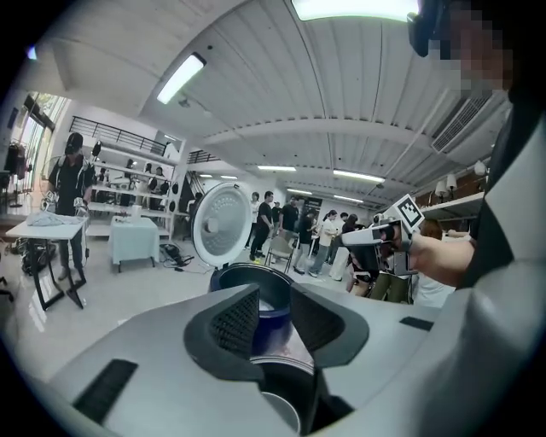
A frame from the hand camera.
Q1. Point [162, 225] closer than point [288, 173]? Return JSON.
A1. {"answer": true}

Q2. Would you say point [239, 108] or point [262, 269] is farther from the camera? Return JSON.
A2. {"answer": "point [239, 108]"}

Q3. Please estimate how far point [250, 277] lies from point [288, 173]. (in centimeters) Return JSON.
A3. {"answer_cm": 438}

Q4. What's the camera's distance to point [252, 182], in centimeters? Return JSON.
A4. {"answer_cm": 476}

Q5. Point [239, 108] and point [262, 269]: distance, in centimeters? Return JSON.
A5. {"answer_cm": 269}

